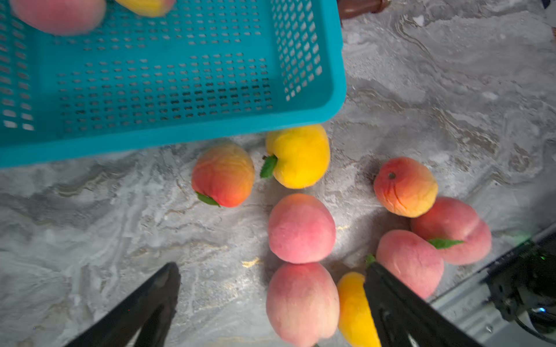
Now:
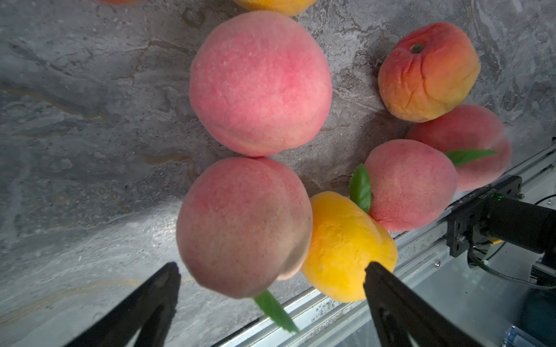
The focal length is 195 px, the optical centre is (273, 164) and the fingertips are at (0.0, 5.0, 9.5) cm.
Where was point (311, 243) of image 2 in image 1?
[341, 314]
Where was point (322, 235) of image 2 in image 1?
[348, 307]
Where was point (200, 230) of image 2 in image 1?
[280, 310]
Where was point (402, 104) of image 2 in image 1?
[391, 209]
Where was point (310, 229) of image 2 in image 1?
[337, 305]
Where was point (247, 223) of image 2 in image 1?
[301, 305]
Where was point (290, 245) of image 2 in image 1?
[325, 317]
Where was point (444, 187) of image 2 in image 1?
[429, 270]
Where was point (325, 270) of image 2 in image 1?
[353, 332]
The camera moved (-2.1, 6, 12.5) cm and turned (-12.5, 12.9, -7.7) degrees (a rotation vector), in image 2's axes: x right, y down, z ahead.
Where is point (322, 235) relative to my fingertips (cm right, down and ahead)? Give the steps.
Same point in image 1: (348, 307)
Lens distortion: small, but non-square pixels can throw off triangulation
Depth ~ 13.5 cm
Right of the camera ~ 3.4 cm
Down from the camera ~ 4.6 cm
From the fingertips = (right, down, depth) - fingertips = (3.4, 4.6, 13.5) - (0.0, 5.0, 9.5) = (3.4, -0.4, 4.0) cm
Between the fingers? no
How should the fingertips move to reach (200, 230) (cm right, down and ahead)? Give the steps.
Same point in image 1: (280, 310)
Lens distortion: small, but non-square pixels can throw off triangulation
Depth ~ 9.1 cm
Right of the camera ~ -3.4 cm
Down from the camera ~ 2.9 cm
From the fingertips = (right, down, depth) - fingertips = (-3.4, 2.9, 9.1) - (0.0, 5.0, 9.5) = (-3.4, -2.1, -0.4) cm
Between the fingers? no
